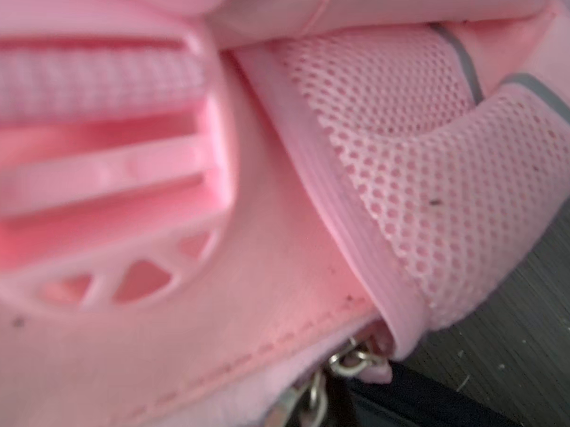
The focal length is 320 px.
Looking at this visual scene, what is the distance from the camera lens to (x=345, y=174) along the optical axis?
0.207ft

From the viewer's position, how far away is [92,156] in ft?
0.163

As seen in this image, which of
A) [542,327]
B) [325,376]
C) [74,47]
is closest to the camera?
[74,47]

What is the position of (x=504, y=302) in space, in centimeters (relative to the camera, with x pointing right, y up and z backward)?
(11.9, -4.5, -16.4)

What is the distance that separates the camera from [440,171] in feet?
0.213

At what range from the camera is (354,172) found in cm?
6.3

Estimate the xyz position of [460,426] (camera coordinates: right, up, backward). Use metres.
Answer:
(0.071, -0.080, -0.127)

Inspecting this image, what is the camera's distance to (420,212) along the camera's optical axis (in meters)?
0.064

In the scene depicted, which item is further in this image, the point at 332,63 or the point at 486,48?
the point at 486,48

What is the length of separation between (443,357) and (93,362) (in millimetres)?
165

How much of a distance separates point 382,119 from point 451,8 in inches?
1.57

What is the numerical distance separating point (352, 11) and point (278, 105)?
24 mm

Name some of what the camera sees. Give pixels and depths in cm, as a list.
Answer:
- bag [76, 346]: 5.9 cm

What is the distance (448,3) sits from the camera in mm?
74

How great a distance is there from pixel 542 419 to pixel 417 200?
17.1 centimetres

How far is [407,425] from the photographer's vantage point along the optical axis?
0.127 metres

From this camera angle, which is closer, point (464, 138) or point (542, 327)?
point (464, 138)

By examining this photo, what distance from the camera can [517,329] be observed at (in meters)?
0.162
